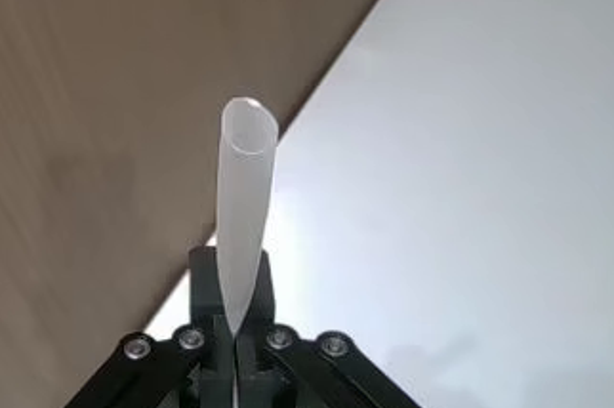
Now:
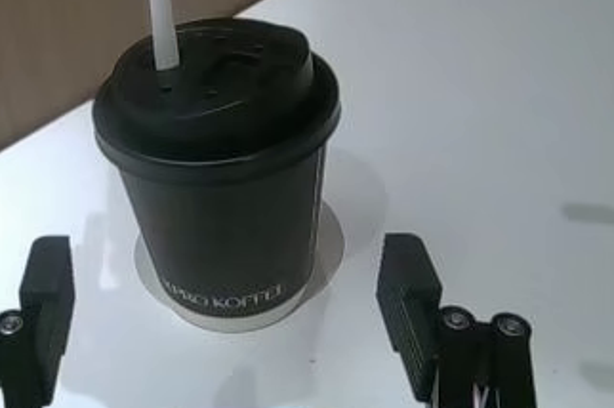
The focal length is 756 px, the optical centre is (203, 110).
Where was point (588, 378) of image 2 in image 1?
out of view
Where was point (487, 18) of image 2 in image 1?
[464, 184]
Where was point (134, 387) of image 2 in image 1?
out of view
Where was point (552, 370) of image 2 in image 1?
out of view
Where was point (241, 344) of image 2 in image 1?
out of view
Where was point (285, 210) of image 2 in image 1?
out of view
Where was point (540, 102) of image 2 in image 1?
[552, 296]
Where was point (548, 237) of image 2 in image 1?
out of view
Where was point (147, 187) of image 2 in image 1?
out of view
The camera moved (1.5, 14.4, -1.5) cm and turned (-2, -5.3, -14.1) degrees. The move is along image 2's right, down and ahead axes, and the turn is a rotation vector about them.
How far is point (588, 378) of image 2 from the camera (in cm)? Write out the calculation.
Match in image 1: out of view, so can't triangulate
Estimated depth ≈ 26.8 cm
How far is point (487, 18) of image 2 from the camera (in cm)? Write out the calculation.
Match in image 1: (464, 184)
Lens distortion: small
With the camera's turn undone = (464, 184) rotated by (2, 5.3, 14.1) degrees = (519, 232)
Shift in y = 232 − 18 = 214 px
Pixels from centre = 232 − 110 = 122 px
Depth = (focal length × move down − pixels from centre × move ahead) / shift = (756 × 14.4 − 122 × (-1.5)) / 214 = (10886.4 − (-183)) / 214 = 11069.4 / 214 = 51.7 cm
